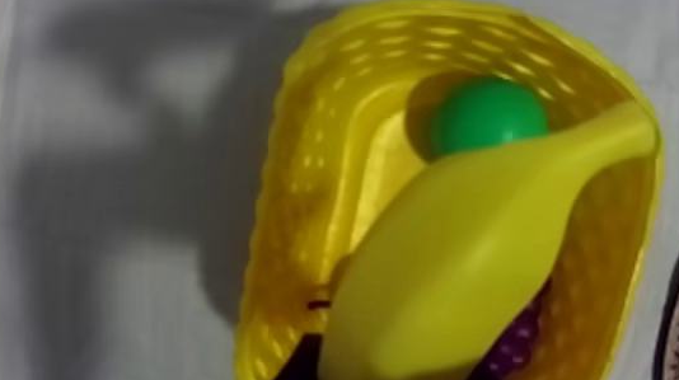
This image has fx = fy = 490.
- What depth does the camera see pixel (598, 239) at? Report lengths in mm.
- 253 mm or so.
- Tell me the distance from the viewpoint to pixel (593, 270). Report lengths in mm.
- 254 mm.
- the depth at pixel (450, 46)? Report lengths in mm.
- Close to 255 mm.
